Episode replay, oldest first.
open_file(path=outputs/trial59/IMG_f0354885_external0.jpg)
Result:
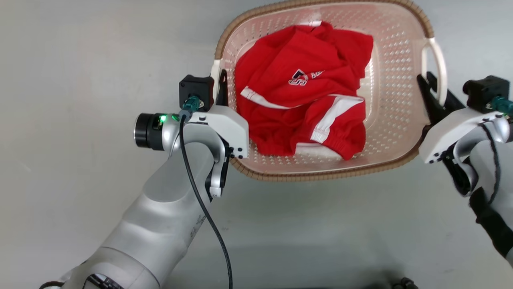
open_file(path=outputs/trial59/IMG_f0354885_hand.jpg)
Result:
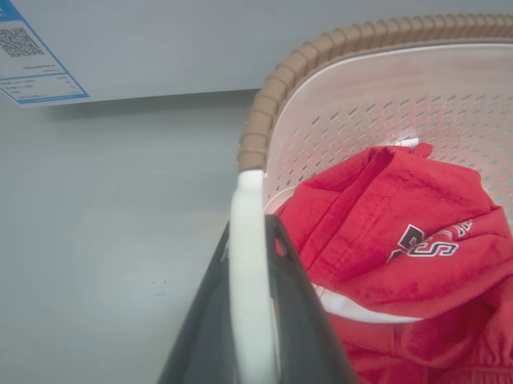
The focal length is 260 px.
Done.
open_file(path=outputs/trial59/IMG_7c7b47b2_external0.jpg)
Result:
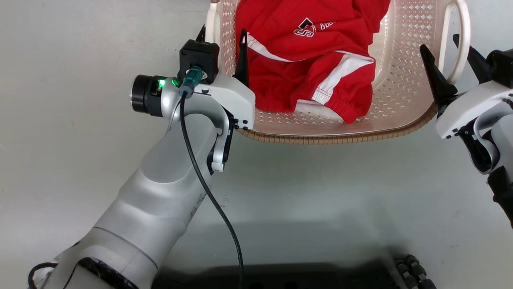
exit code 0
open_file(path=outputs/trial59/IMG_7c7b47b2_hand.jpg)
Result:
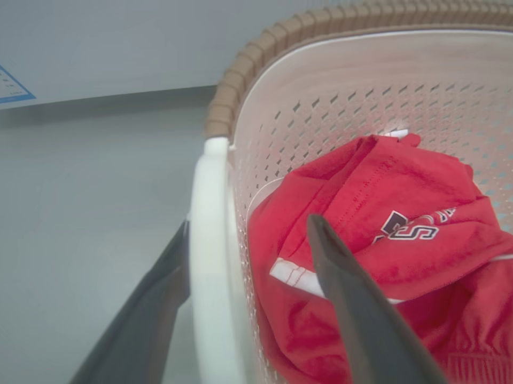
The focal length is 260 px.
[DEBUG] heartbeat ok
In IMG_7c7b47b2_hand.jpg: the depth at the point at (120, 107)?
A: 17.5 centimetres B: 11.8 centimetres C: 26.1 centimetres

C

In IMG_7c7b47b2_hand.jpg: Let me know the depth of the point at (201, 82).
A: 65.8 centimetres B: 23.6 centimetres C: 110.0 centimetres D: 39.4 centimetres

B

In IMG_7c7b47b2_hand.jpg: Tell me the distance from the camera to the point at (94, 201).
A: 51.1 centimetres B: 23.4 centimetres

B

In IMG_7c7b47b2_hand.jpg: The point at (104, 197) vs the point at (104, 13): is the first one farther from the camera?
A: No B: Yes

B

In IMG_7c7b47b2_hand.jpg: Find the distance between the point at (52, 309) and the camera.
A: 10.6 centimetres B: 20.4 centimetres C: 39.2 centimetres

B

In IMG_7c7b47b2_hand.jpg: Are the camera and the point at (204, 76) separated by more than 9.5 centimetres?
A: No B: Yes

B

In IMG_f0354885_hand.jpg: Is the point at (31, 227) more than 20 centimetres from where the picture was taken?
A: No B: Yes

B

